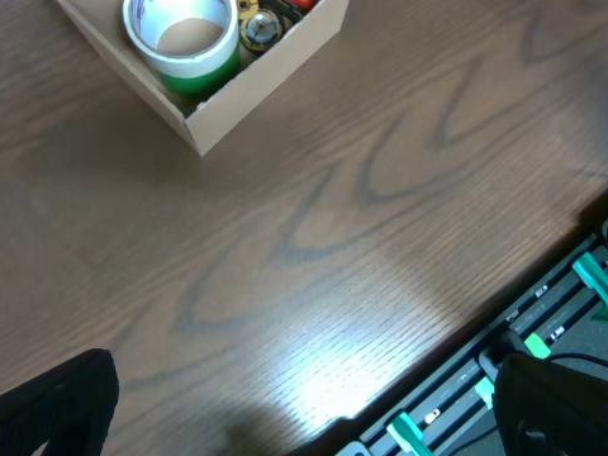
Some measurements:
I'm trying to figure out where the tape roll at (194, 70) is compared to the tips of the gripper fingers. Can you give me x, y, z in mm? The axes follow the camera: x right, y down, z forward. (-87, -162, 237)
